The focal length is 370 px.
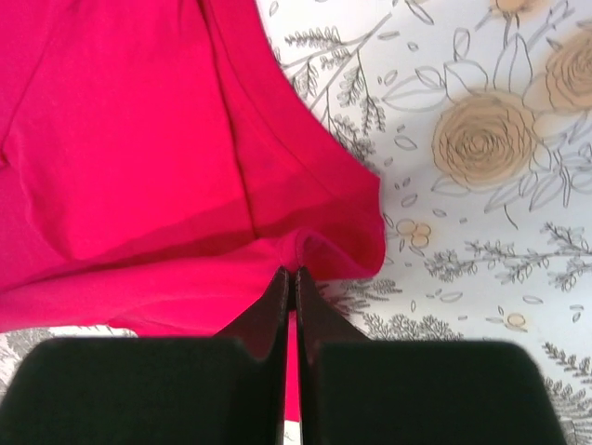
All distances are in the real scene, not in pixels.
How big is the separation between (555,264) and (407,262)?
0.211ft

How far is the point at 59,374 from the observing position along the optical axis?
32 mm

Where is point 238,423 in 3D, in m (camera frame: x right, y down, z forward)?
(-0.006, 0.022, 0.040)

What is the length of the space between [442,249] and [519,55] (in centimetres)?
8.7

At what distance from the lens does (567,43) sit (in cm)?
12.7

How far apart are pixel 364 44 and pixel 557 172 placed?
0.094 metres

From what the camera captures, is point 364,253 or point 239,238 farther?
point 239,238

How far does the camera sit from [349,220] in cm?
18.5

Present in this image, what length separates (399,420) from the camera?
29 millimetres

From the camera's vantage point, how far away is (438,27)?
0.139m

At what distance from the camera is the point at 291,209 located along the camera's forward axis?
0.195m

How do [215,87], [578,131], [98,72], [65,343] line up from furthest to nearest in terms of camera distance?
[98,72]
[215,87]
[578,131]
[65,343]

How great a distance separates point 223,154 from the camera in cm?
19.5

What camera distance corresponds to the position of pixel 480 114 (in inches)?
5.78

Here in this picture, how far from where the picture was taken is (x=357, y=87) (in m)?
0.160

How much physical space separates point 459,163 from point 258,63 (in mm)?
101

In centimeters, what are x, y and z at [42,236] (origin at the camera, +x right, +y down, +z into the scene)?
(-19.7, 1.1, 28.1)

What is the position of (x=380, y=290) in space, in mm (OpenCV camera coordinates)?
(47, 38, 202)

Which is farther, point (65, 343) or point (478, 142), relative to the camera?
point (478, 142)

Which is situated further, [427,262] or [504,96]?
[427,262]

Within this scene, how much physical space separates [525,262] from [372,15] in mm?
128

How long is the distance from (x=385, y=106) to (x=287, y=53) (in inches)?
1.98

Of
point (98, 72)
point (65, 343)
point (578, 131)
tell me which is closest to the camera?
point (65, 343)
